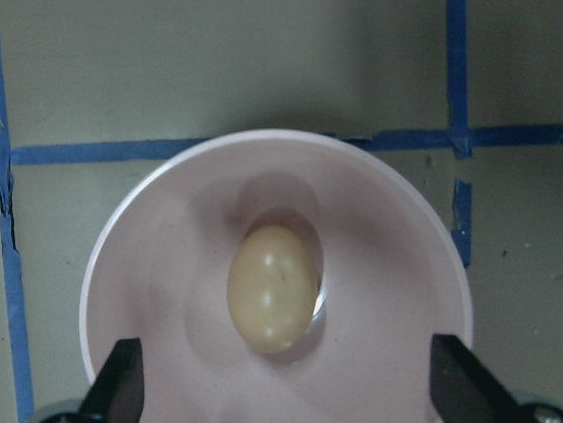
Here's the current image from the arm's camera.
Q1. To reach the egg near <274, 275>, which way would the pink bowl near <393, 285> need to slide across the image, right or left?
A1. left

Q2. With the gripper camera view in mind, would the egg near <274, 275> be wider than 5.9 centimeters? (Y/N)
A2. N

